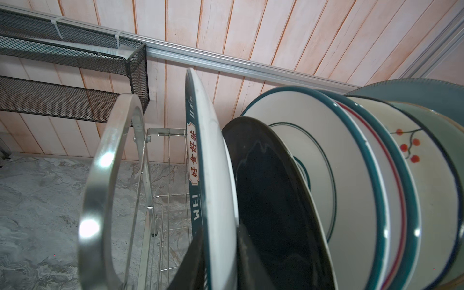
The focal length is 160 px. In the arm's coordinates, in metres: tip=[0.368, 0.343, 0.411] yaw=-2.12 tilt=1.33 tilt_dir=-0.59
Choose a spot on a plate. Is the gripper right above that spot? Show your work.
Plate: at (297, 106)
Where the gripper would land: below the image
Offset right in the image: about 0.065 m
Offset up in the image: about 0.090 m
Image right, in the arm's axes = (cos(yaw), sin(yaw)) = (cos(-2.12), sin(-2.12)) = (-0.522, -0.853)
Image up, in the arm's axes = (-sin(yaw), cos(yaw)) = (0.853, -0.522)
Move = offset right * image right + offset up * image up = 0.065 * (-0.522, -0.853) + 0.090 * (0.853, -0.522) = (0.043, -0.102) m
Target = tip + move = (0.368, 0.343) + (0.043, -0.102) = (0.411, 0.241) m
Length of the move = sqrt(0.043^2 + (-0.102)^2) = 0.111 m
Lined up (within 0.02 m)? 0.111 >= 0.02, so no
